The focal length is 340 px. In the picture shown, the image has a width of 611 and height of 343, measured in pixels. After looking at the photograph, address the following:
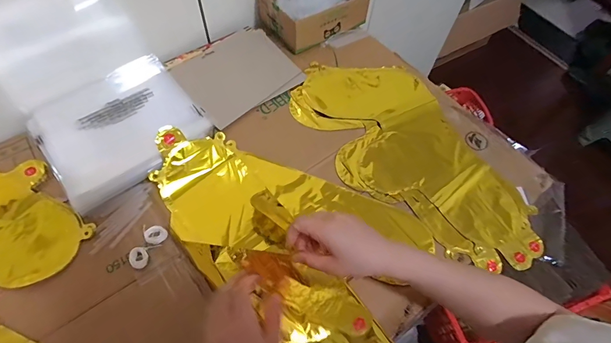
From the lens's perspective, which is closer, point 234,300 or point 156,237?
point 234,300

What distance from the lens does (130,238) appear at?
1.551 feet

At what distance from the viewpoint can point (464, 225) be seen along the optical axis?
1.695 feet

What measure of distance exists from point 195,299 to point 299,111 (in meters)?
0.334

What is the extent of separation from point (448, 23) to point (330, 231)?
1.175 metres

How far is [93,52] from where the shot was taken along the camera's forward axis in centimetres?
56.9

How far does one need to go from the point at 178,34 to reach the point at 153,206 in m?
0.330

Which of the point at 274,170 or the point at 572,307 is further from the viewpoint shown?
the point at 572,307

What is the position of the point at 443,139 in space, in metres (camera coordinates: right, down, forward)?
(0.237, -0.054, 0.590)

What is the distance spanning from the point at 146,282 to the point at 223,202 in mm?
144

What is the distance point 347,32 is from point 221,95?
0.299m

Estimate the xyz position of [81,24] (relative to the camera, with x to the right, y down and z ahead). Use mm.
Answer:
(-349, -230, 535)

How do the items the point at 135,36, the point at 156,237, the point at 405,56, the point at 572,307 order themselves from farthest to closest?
the point at 405,56 > the point at 572,307 > the point at 135,36 > the point at 156,237

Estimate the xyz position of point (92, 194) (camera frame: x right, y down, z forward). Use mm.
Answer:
(-298, 32, 480)

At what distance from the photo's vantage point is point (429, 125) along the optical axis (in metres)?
0.602

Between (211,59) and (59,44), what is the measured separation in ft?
0.757

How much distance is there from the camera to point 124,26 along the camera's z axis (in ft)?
1.876

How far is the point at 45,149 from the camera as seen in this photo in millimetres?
513

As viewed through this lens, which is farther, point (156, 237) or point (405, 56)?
point (405, 56)

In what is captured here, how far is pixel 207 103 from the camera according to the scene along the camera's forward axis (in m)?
0.568

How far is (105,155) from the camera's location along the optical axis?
0.512 metres

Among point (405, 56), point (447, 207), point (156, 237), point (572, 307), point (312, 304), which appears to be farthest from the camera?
point (405, 56)

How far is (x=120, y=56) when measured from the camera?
1.953 feet
